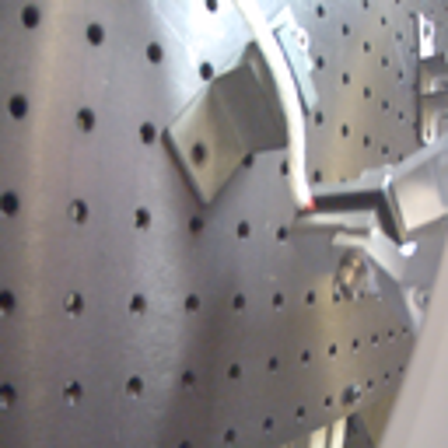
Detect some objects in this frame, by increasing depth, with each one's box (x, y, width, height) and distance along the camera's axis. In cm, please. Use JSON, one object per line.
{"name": "metal plate", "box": [0, 0, 448, 448], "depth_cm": 13.9}
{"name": "silver metal bracket", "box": [164, 10, 154, 193], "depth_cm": 15.7}
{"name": "silver metal bracket", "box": [416, 14, 32, 130], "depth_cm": 28.0}

